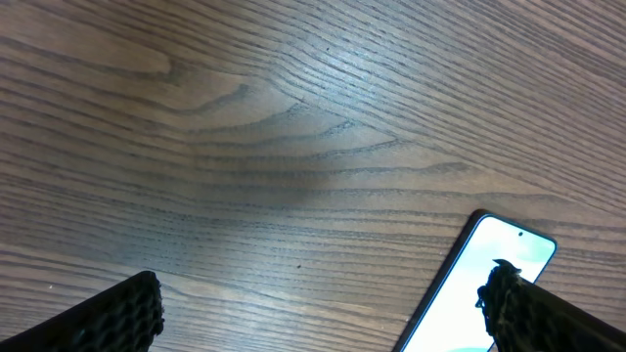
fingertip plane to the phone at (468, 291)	10.1 centimeters
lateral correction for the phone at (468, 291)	Right
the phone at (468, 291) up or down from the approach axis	Down
